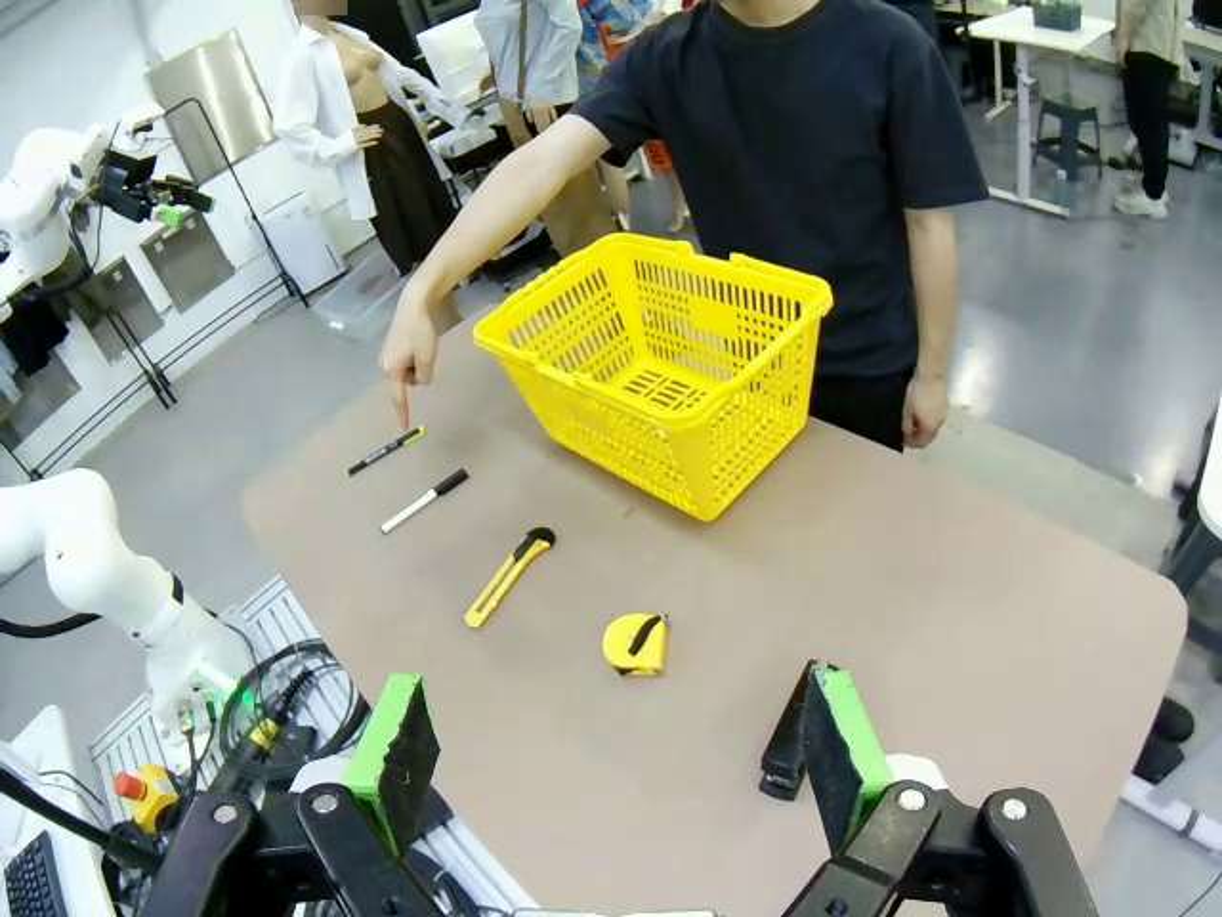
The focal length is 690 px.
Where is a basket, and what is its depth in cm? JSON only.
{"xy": [659, 358], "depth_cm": 95.6}
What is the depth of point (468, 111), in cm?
264.0
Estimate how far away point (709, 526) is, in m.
0.746
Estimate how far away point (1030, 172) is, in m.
2.635
